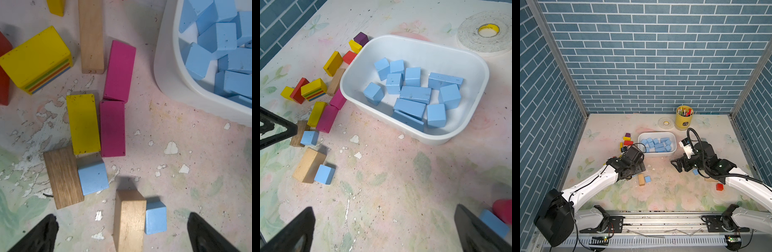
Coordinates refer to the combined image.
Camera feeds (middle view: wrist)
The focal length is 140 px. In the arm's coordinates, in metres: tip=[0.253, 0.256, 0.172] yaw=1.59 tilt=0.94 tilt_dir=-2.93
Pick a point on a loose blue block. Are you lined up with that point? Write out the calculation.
Loose blue block: at (493, 222)
Going straight down, the gripper lands at: (406, 207)
Error right in the picture ≈ 0.117 m
Error up in the picture ≈ -0.014 m
Picture right, in the arm's axes = (cos(yaw), sin(yaw)) = (cos(1.59), sin(1.59)) = (-0.019, 1.000)
Picture up, in the arm's axes = (-sin(yaw), cos(yaw)) = (-1.000, -0.019)
Move = error right * picture right + error up * picture up = 0.117 * (-0.019, 1.000) + (-0.014) * (-1.000, -0.019) = (0.012, 0.117) m
Target = tip + move = (0.253, 0.256) + (0.012, 0.117) = (0.265, 0.373) m
Distance to move = sqrt(0.012^2 + 0.117^2) = 0.118 m
Lined up (within 0.02 m)? 0.118 >= 0.02, so no
